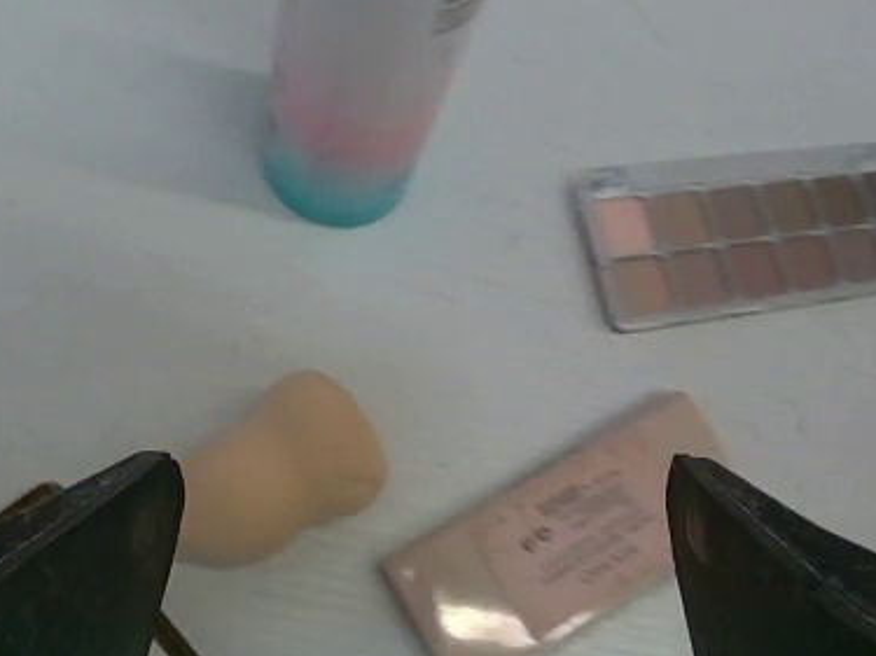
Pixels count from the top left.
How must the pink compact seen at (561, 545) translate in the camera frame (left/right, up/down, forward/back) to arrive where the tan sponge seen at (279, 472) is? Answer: left 7.1 cm / up 2.3 cm / back 3.2 cm
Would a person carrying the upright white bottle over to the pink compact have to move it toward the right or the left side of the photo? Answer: right
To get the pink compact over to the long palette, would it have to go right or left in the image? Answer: right
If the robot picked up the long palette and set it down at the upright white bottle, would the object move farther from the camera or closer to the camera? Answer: closer
